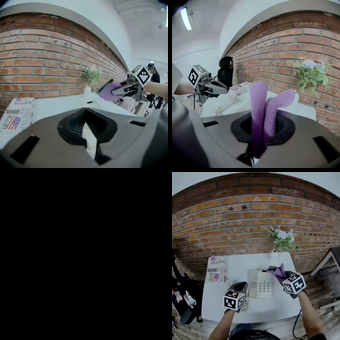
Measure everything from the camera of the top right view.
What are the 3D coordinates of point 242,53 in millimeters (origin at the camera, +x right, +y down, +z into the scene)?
(-208, -459, 681)

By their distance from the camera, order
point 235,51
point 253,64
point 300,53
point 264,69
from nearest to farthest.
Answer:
point 300,53, point 264,69, point 253,64, point 235,51

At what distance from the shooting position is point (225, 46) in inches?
33.88

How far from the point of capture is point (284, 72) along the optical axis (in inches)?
12.96

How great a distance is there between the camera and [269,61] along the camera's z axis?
0.403 m

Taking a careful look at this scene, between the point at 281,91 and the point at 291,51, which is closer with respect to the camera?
the point at 291,51

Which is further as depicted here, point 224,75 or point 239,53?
point 239,53

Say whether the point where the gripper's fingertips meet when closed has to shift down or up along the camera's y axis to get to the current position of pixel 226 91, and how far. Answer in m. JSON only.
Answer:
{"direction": "up", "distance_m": 0.021}

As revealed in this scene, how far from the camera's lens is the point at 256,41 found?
43.2 centimetres

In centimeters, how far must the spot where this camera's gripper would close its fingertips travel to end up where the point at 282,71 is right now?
33.6

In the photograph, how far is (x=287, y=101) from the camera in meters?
0.077

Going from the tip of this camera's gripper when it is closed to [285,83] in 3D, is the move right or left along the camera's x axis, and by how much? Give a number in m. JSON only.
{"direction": "right", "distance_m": 0.220}

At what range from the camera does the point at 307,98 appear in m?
0.234

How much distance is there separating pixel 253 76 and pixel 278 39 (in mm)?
480

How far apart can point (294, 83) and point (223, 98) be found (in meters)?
0.610

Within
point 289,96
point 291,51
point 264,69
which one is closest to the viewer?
point 289,96

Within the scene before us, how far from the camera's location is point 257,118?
0.206 ft

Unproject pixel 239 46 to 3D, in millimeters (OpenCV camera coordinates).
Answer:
(-309, -634, 722)

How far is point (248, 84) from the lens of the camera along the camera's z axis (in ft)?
2.008

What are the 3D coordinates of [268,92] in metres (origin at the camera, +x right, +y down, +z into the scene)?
(0.125, 0.084, 0.477)

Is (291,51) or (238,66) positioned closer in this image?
(291,51)

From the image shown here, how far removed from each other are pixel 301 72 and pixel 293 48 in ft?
0.600

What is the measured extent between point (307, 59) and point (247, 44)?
0.663 meters

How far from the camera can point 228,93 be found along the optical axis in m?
0.509

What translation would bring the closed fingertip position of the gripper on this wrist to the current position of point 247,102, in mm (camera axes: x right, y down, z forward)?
(-80, 90, 265)

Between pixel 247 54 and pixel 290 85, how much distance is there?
620 millimetres

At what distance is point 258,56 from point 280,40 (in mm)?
264
